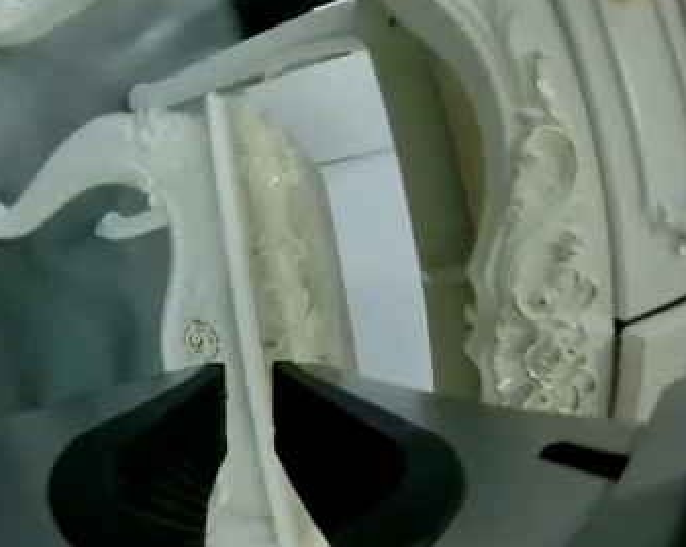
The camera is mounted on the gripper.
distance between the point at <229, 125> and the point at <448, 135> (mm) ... 367
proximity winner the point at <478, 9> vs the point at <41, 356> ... point at <478, 9>
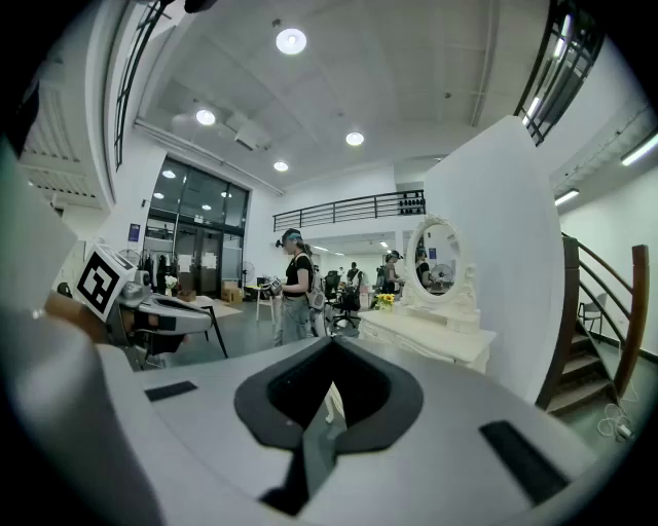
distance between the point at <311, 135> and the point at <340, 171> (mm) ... 1866
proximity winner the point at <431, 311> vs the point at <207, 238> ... point at <431, 311>
